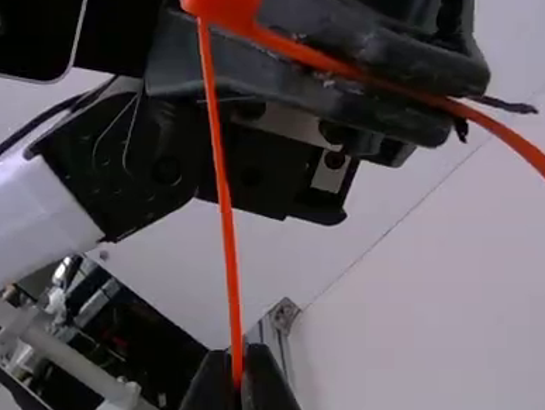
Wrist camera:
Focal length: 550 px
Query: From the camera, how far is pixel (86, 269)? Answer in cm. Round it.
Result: 179 cm
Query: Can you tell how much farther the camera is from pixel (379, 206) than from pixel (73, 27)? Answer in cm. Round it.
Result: 72 cm
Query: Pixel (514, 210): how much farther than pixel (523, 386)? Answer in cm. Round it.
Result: 16 cm
